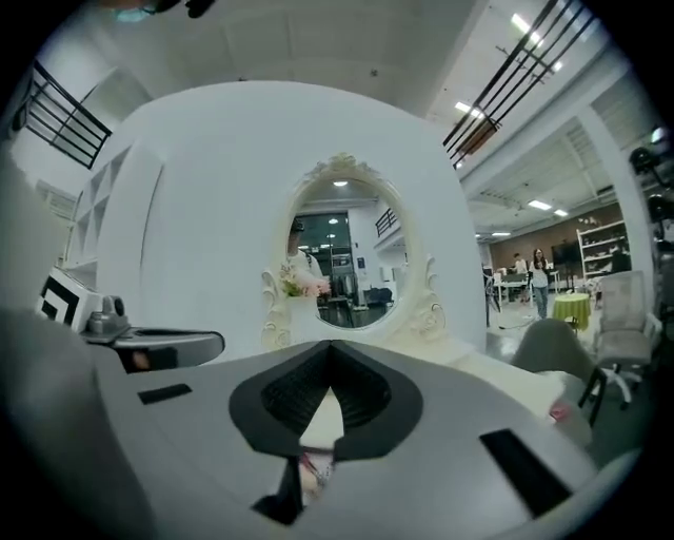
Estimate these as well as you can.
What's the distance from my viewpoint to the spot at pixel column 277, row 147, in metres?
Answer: 0.569 m
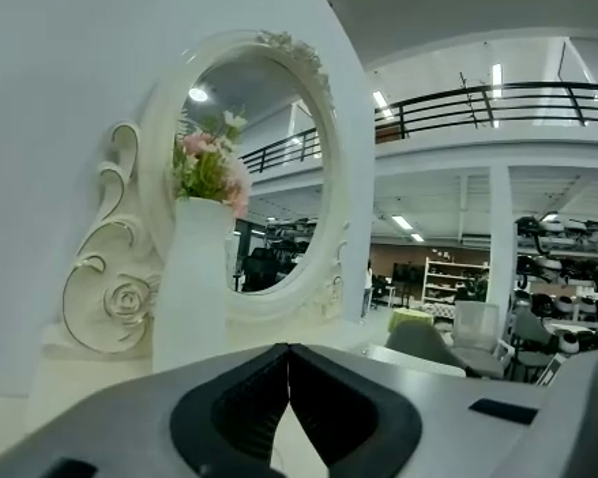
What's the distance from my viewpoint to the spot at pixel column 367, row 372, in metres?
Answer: 0.073 m
